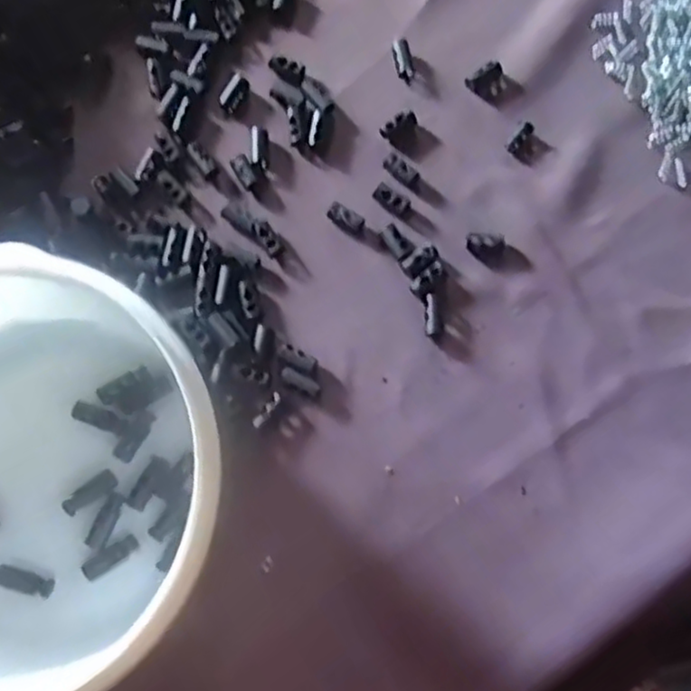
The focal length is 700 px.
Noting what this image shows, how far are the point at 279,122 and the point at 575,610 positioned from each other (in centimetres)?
27.1

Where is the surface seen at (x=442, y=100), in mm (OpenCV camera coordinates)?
(50, -125, 359)

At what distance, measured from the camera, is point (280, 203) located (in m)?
0.347

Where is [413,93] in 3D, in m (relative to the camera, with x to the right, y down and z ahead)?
(0.035, -0.129, 0.359)

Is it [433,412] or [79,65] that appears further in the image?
[79,65]

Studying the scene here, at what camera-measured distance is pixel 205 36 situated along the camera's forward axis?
0.358 metres

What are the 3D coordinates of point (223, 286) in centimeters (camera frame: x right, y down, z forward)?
(-5.7, -2.8, 33.0)

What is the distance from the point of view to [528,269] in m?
0.336

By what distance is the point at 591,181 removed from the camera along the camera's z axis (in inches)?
13.62

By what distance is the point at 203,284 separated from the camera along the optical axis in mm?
332

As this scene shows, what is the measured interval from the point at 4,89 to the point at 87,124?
0.040 meters

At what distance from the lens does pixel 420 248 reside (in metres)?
0.336

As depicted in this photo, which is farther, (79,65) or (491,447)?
(79,65)

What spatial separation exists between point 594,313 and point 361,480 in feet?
0.444

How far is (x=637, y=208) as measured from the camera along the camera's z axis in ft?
1.123

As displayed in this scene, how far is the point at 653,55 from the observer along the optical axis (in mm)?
356

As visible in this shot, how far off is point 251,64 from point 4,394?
20.5 centimetres

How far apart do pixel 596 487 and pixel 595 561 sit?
3.2 centimetres

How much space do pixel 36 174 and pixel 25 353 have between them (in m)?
0.088

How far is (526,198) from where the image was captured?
34.3 centimetres
